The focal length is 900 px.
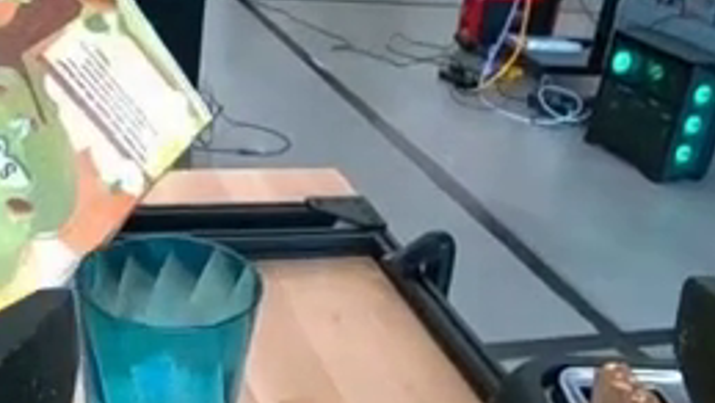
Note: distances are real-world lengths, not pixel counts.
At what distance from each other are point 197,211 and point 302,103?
2.86 metres

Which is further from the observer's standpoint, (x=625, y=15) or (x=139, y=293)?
(x=625, y=15)

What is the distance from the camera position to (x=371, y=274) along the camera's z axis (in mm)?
782

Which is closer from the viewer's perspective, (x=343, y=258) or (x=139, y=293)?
(x=139, y=293)

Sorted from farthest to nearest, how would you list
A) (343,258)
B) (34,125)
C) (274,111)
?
(274,111), (343,258), (34,125)

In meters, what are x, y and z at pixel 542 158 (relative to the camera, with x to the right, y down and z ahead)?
(0.687, -0.164, 3.456)

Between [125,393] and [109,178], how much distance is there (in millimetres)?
112

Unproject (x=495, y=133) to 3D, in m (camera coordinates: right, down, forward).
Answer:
(0.539, -0.272, 3.632)

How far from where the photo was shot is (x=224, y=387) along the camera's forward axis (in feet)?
1.38

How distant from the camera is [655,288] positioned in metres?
2.67

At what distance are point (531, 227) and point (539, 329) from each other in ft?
2.02

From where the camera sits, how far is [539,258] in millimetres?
2712

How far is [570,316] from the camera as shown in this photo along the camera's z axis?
2434mm

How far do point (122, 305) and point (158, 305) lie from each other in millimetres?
21

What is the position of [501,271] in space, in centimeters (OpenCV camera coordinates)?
(39.9, 19.8, 259.8)

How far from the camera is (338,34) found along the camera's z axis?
4514mm

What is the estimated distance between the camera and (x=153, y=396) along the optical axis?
40.5cm

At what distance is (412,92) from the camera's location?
3939 mm

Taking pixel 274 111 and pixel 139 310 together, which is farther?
pixel 274 111

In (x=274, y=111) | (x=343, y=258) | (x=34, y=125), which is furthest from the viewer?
(x=274, y=111)

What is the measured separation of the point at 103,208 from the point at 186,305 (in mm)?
68

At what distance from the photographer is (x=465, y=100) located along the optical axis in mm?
3969

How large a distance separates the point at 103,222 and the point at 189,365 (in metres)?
0.09
